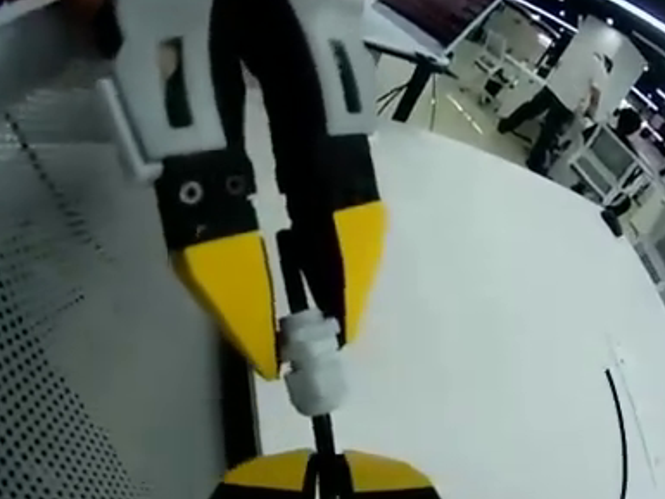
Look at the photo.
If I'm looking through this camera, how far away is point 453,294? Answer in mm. 382
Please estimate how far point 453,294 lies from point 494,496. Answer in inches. 8.5
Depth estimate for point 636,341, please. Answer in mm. 512
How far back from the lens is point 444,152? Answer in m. 0.634
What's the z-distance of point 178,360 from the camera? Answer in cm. 23.4
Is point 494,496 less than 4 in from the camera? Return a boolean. False
